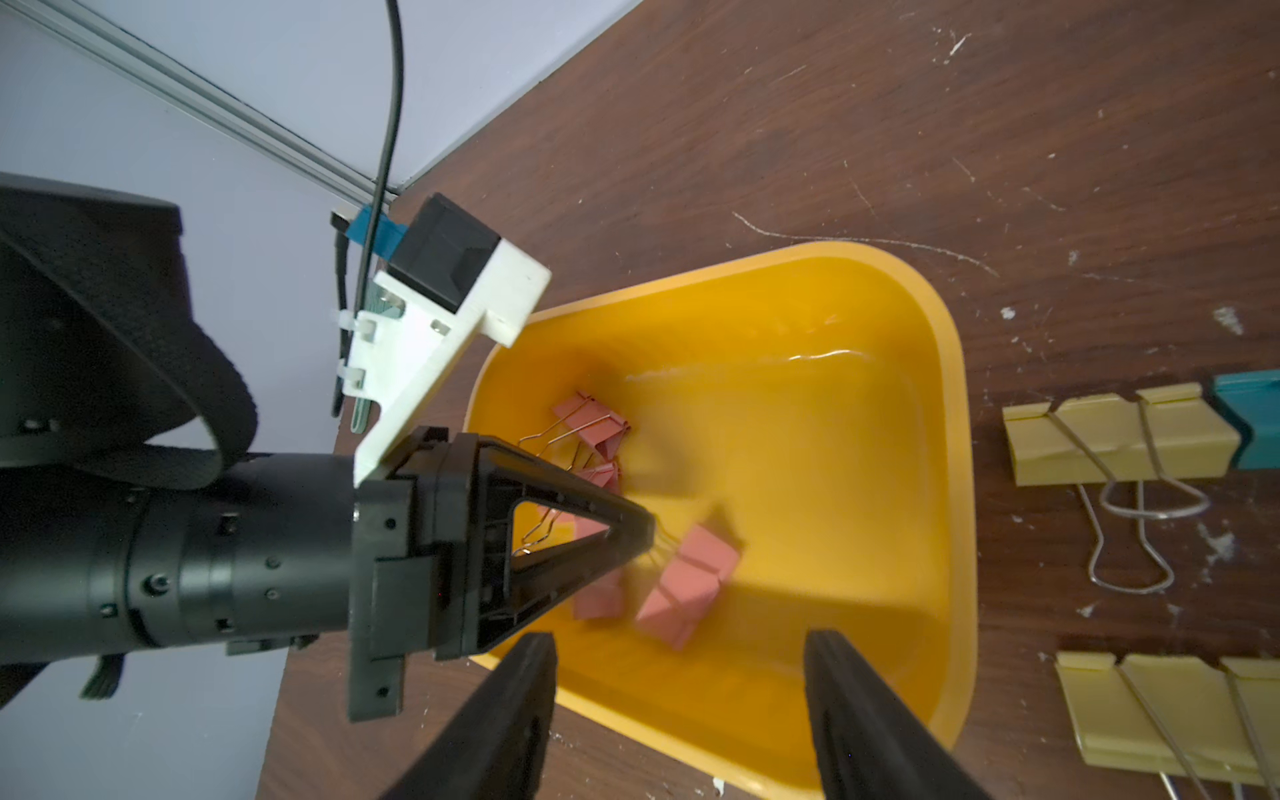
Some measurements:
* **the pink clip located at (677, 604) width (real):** 2.7 cm
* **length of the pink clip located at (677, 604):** 5.7 cm
